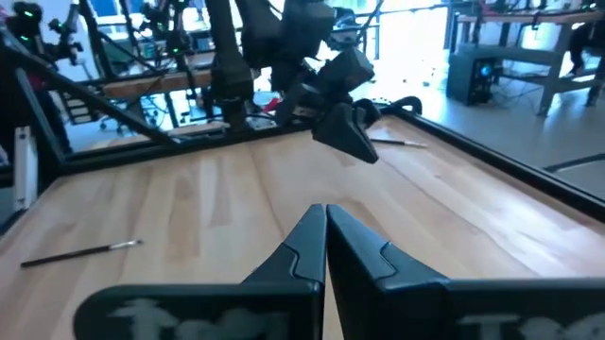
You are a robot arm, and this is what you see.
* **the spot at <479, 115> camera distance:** 288 cm
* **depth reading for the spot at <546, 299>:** 4 cm
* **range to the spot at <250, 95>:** 64 cm
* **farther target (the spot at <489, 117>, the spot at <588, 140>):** the spot at <489, 117>
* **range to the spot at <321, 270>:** 6 cm
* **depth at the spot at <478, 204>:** 40 cm
